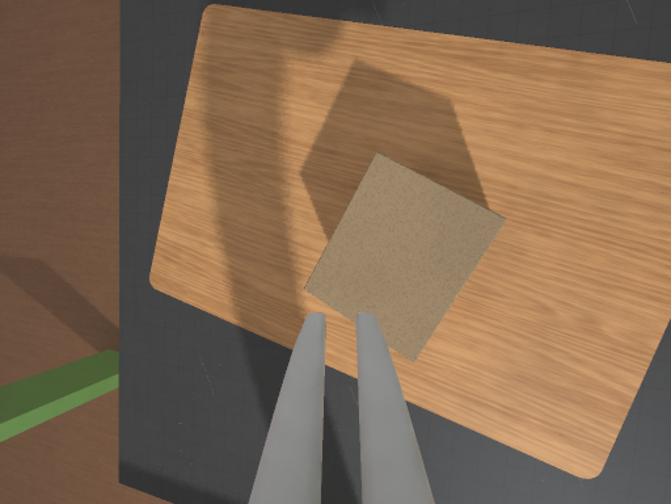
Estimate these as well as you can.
camera to point (13, 190) distance pls
Answer in centimeters. Leave out the unit. 184.5
The box at (402, 253) is how far from the camera in centimeters? Leave out the unit. 24.5
depth of point (176, 30)
Answer in centimeters. Leave out the unit. 40.7
Tell me: point (92, 352) or point (338, 286), which is nearer the camera? point (338, 286)
Is point (349, 20) in front of point (349, 293), as seen from the camera? no
Tell me if point (235, 121) is beyond 30 centimetres from the camera. yes
